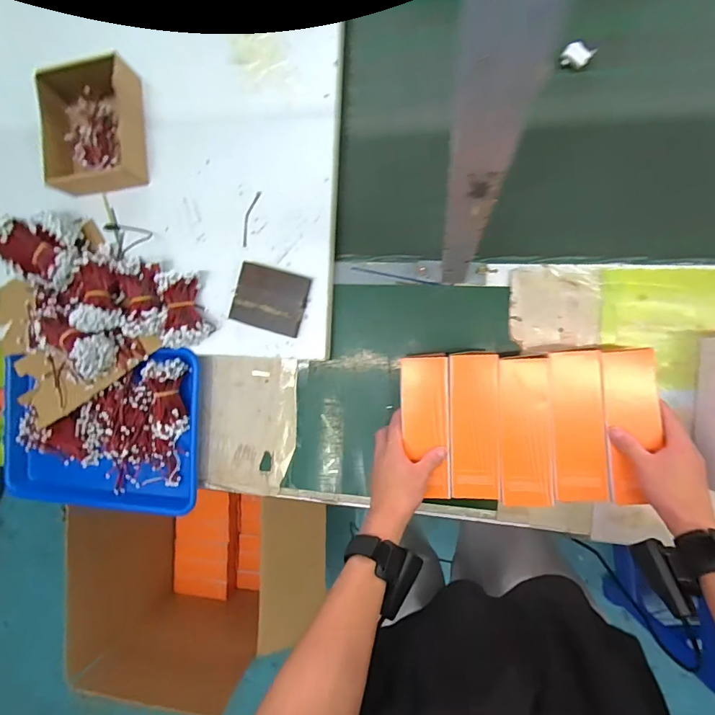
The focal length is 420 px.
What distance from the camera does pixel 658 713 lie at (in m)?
0.373

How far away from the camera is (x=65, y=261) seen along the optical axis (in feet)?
1.909

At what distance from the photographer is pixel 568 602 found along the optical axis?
45.2 centimetres

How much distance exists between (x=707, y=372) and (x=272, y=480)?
0.569 meters

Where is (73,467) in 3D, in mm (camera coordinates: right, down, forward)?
(-444, 172, 660)

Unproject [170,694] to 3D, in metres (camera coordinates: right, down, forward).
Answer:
(-0.554, 0.998, 1.249)

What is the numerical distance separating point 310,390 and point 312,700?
365mm

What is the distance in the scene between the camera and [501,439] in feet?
1.659

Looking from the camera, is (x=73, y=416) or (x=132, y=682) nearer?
(x=73, y=416)

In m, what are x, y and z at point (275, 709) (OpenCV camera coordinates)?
(-0.061, 0.262, 0.314)

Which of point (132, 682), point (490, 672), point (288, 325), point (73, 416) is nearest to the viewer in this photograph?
point (490, 672)

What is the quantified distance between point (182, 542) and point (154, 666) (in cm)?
34.9

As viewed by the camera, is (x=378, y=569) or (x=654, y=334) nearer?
(x=378, y=569)

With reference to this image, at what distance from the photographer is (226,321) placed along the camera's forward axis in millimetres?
592

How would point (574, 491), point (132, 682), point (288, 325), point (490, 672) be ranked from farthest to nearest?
1. point (132, 682)
2. point (288, 325)
3. point (574, 491)
4. point (490, 672)

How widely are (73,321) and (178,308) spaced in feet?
0.453

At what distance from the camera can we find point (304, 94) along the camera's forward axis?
582 millimetres

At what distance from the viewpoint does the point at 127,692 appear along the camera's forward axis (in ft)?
3.828

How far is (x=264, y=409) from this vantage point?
615 millimetres

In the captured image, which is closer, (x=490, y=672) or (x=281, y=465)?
(x=490, y=672)

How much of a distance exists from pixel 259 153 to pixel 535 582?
0.659 m

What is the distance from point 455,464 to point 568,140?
54.2 centimetres

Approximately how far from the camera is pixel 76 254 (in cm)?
59.6
